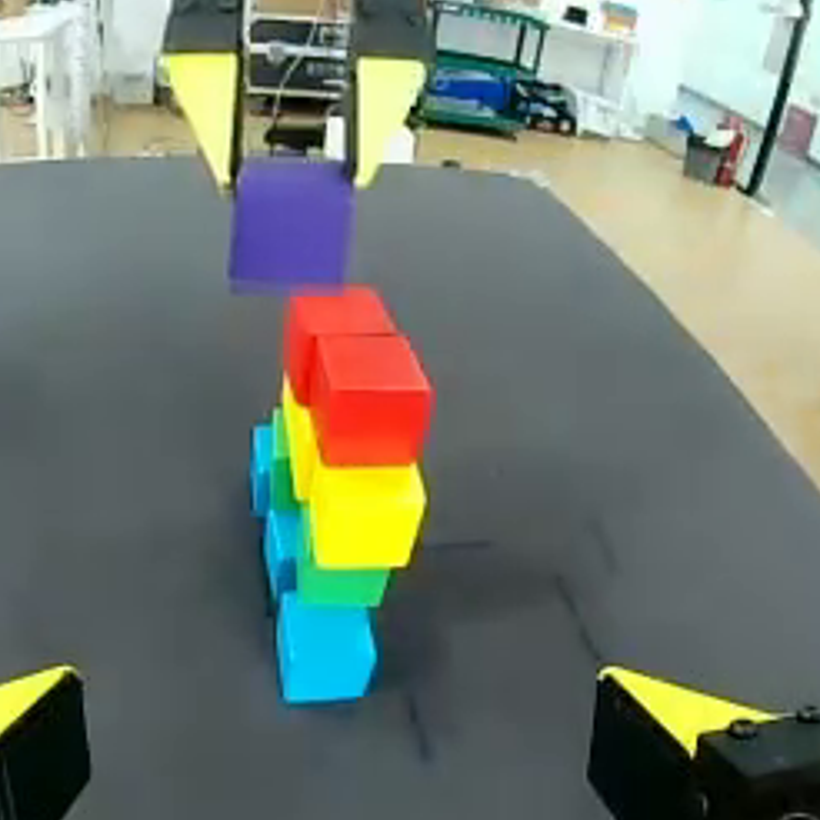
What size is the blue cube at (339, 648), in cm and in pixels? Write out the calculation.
True size ≈ 3.3 cm
Edge pixels: (278, 648), (375, 648)
Size in pixels = 375 - 278 = 97 px
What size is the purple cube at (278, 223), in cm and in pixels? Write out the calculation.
True size ≈ 3.0 cm
Edge pixels: (235, 223), (351, 223)
Size in pixels = 351 - 235 = 116 px
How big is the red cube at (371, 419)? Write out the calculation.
True size ≈ 3.9 cm
Edge pixels: (371, 338), (371, 465)
Size in pixels = 465 - 338 = 127 px
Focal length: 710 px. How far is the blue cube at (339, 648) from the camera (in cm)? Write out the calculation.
Distance = focal length · true size / size in pixels = 710 · 3.3 / 97 = 24.2 cm
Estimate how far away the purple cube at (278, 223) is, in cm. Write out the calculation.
Distance = focal length · true size / size in pixels = 710 · 3.0 / 116 = 18.4 cm
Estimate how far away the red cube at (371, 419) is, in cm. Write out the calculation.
Distance = focal length · true size / size in pixels = 710 · 3.9 / 127 = 21.8 cm
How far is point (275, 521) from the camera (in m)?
0.275
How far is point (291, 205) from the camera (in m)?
0.173
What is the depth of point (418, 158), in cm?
324.5
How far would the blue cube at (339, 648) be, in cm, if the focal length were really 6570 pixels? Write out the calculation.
Distance = focal length · true size / size in pixels = 6570 · 3.3 / 97 = 223.5 cm
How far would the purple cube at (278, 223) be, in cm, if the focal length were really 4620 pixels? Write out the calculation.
Distance = focal length · true size / size in pixels = 4620 · 3.0 / 116 = 119.5 cm
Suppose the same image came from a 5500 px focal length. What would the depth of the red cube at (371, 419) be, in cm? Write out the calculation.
Distance = focal length · true size / size in pixels = 5500 · 3.9 / 127 = 168.9 cm
